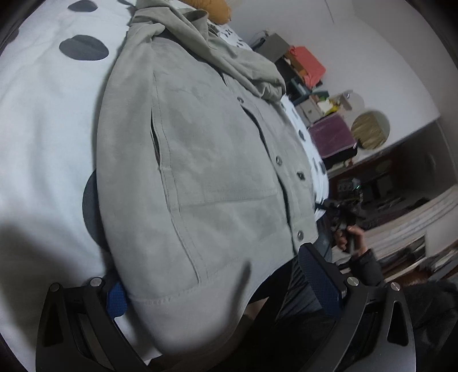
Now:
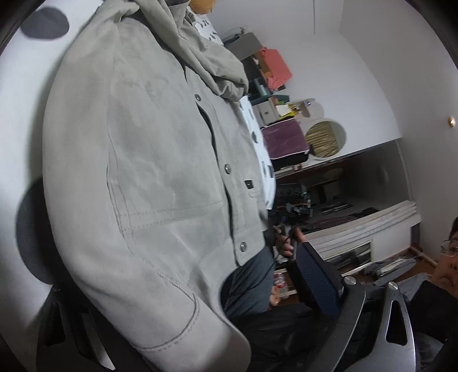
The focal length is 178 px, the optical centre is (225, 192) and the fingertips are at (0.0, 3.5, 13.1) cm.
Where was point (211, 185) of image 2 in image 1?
[264, 172]
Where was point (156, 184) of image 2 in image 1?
[211, 168]
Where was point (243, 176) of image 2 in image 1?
[294, 169]
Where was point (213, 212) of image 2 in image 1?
[269, 197]
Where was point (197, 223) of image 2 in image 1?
[253, 205]
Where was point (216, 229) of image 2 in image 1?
[273, 214]
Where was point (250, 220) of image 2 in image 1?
[304, 210]
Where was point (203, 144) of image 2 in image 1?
[252, 137]
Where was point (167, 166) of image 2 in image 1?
[222, 152]
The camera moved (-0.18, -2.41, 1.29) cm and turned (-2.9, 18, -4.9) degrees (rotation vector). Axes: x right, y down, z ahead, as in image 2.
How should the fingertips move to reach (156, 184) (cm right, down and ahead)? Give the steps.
In image 1: (211, 168)
Lens distortion: small
With the camera's turn undone = (211, 168) rotated by (2.9, -18, 4.9) degrees = (154, 153)
Shift in y = 153 − 184 = -31 px
Pixels from centre = 153 − 192 = -39 px
Depth = (focal length × move down − pixels from centre × move ahead) / shift = (178 × (-2.41) − (-39) × 1.29) / (-31) = (-428.98 − (-50.31)) / (-31) = -378.67 / (-31) = 12.2 cm
Right of the camera ≈ -5.0 cm
Down from the camera ≈ -0.6 cm
Offset = (right, down, depth) − fingertips = (-5.0, -0.6, 12.2) − (0.0, 3.5, 13.1) = (-5.0, -4.1, -0.9) cm
Between the fingers? no
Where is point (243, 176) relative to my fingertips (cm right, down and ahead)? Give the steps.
In image 1: (294, 169)
Lens distortion: too large to triangulate
Estimated depth ≈ 32.2 cm
Right of the camera = (x − centre x) × depth / focal length = (243 − 225) × 32.2 / 178 = 3.3 cm
Down from the camera = (y − centre y) × depth / focal length = (176 − 192) × 32.2 / 178 = -2.9 cm
Offset = (right, down, depth) − fingertips = (3.3, -2.9, 32.2) − (0.0, 3.5, 13.1) = (3.3, -6.4, 19.1) cm
Between the fingers? no
